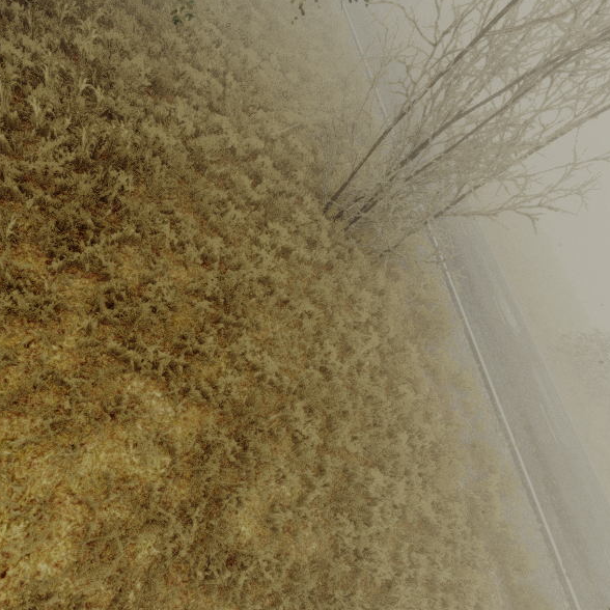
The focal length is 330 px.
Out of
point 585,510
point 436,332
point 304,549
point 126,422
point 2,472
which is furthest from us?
point 585,510

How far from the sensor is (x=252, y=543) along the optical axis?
16.8ft

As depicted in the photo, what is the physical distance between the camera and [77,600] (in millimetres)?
3702

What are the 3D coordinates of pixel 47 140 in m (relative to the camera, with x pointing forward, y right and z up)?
(5.67, -4.40, 2.81)

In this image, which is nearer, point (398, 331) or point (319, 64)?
point (398, 331)

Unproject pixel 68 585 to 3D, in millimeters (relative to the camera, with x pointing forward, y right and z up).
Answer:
(3759, -2652, -3153)

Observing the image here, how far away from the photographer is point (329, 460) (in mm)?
6263

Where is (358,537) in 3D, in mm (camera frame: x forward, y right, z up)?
(6118, 981, -4275)

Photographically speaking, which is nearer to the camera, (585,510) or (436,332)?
(436,332)

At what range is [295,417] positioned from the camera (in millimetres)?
6084

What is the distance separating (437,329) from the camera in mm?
10984

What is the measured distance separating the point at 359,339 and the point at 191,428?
4.46 meters

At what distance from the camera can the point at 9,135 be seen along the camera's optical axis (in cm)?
514

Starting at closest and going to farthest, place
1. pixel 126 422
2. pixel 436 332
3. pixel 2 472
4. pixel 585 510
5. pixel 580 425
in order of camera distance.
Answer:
pixel 2 472, pixel 126 422, pixel 436 332, pixel 585 510, pixel 580 425

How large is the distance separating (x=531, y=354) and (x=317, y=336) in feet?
44.2

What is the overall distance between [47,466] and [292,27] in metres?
16.9

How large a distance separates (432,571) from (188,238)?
833 cm

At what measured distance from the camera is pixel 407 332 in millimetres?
10292

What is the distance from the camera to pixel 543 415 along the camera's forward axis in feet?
43.9

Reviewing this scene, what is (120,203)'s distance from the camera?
5.98 m

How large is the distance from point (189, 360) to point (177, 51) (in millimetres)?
8441

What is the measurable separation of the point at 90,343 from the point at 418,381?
27.0ft

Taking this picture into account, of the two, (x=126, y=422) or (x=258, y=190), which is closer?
(x=126, y=422)
